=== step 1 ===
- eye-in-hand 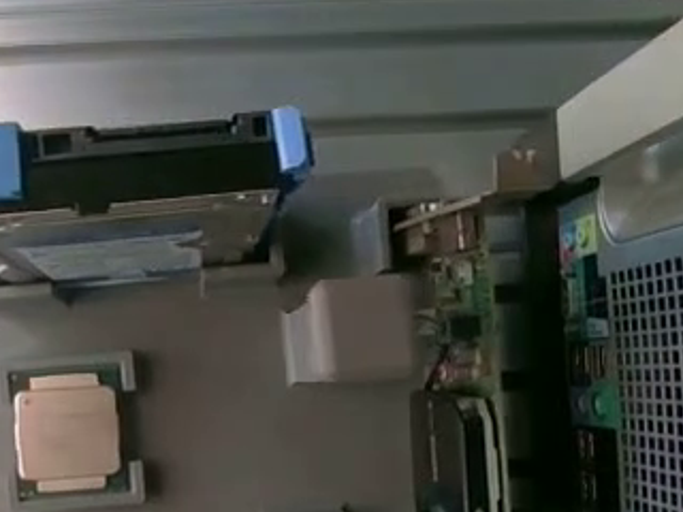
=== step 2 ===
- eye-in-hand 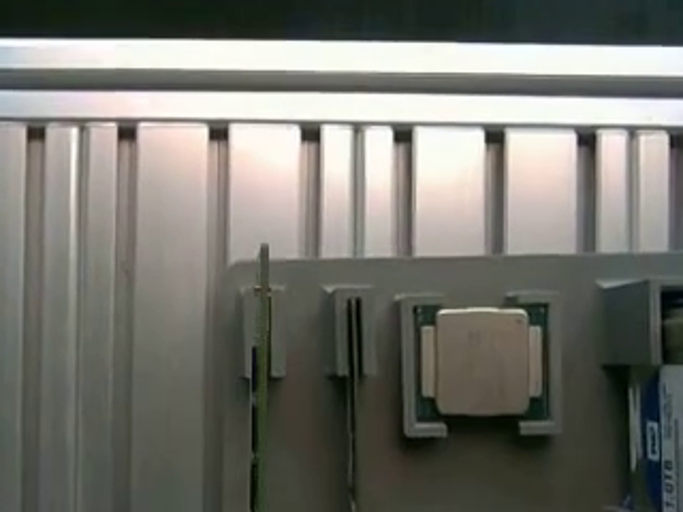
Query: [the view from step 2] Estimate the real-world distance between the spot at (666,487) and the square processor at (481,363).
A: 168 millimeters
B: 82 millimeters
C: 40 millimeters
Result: B: 82 millimeters
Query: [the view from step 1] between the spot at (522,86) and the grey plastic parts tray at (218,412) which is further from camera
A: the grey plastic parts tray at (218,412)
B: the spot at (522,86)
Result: B: the spot at (522,86)
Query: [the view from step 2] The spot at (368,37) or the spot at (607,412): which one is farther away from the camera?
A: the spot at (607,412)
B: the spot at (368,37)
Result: B: the spot at (368,37)
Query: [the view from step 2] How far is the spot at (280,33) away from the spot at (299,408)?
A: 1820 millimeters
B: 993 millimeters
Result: B: 993 millimeters
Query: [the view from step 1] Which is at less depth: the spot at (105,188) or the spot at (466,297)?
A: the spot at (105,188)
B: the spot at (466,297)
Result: A: the spot at (105,188)
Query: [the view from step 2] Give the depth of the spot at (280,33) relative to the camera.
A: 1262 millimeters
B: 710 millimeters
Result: A: 1262 millimeters
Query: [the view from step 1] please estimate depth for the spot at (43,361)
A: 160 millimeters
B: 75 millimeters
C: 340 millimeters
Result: C: 340 millimeters
